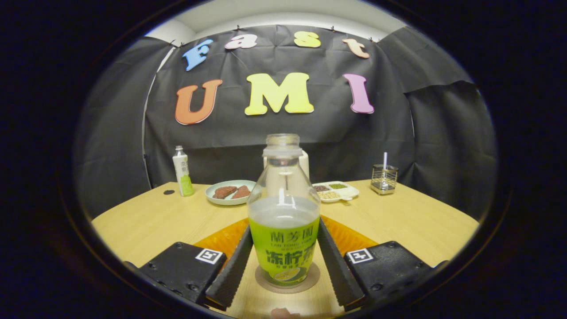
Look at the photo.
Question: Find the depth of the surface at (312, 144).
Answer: about 64.6cm

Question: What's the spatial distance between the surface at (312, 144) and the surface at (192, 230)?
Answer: about 59.2cm

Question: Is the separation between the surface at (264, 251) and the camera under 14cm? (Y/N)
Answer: Y

